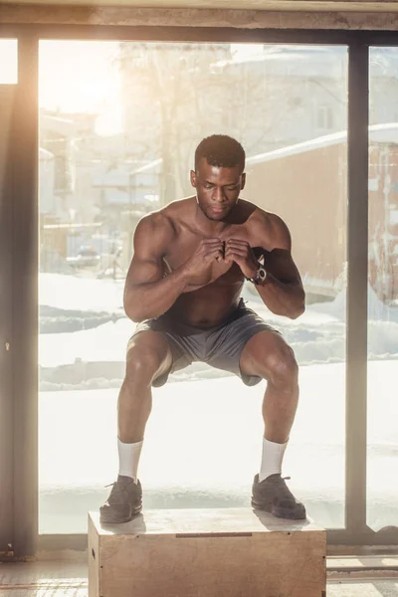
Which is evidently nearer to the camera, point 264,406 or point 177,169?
point 264,406

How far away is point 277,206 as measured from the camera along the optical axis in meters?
4.41

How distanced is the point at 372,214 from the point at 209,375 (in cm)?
99

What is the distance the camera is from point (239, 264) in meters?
3.38

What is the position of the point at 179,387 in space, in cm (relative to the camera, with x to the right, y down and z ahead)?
(-8, 38, 438)

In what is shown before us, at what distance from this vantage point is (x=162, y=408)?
4379 millimetres

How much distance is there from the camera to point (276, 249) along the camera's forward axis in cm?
376

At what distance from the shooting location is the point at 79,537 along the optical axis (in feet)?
14.3

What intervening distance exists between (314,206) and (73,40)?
1237 millimetres

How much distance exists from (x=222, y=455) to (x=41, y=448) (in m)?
0.77

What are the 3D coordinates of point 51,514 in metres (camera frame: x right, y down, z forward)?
(-0.63, 0.92, 4.39)

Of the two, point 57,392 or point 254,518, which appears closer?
point 254,518

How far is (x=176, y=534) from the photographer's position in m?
3.28

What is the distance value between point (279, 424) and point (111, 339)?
1.04m

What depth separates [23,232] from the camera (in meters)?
4.33

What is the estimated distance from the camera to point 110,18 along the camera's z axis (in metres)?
4.29

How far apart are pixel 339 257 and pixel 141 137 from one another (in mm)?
985

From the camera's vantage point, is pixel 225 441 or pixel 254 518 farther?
pixel 225 441

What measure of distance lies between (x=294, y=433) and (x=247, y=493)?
0.33m

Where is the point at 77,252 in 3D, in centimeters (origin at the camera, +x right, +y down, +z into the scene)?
(-51, -19, 436)

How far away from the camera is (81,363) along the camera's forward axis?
438cm
